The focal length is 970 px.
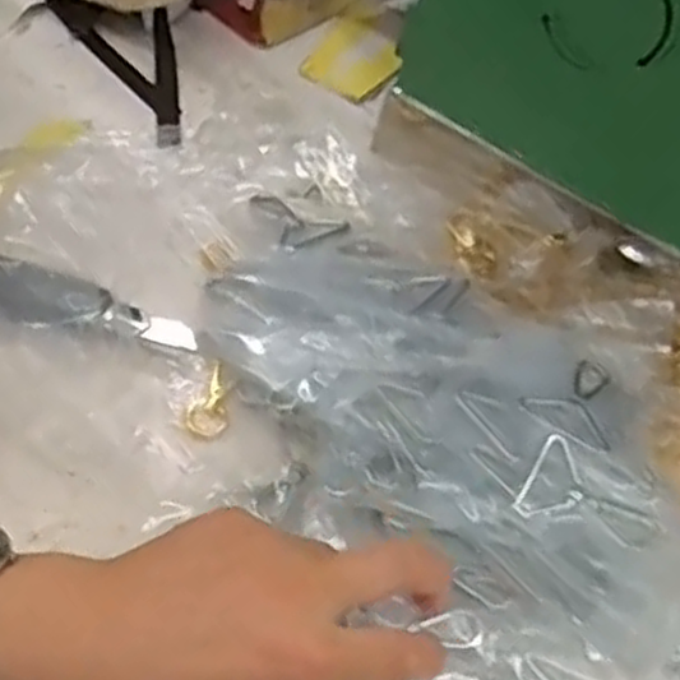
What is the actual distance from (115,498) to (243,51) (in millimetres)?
372

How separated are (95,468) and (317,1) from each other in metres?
0.415

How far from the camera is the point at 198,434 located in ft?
1.666

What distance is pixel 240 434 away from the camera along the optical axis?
1.677ft

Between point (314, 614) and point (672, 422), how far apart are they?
27.5 centimetres

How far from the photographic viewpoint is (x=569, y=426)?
0.486 metres

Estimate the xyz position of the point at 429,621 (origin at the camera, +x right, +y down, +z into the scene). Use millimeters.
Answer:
(41, 128, 438)

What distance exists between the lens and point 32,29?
0.684m

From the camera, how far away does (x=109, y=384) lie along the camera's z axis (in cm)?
51.4

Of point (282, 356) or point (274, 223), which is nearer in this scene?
point (282, 356)

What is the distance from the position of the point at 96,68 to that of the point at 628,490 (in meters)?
0.446

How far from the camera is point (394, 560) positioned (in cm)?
38.7

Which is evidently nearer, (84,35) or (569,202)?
(569,202)

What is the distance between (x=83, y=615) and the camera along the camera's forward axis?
1.153 ft

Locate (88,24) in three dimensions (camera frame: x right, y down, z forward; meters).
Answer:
(-0.179, -0.221, 0.698)

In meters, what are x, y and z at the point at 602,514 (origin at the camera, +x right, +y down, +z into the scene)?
(0.118, 0.080, 0.454)

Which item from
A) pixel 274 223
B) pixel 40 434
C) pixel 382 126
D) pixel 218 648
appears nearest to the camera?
pixel 218 648

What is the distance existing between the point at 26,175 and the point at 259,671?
0.271 metres

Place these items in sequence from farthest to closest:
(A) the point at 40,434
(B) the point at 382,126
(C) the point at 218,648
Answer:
(B) the point at 382,126
(A) the point at 40,434
(C) the point at 218,648

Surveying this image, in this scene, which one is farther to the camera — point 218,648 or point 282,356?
point 282,356

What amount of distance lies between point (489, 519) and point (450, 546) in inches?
0.83

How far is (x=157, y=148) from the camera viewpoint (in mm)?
631

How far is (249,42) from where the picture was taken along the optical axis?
71.8cm
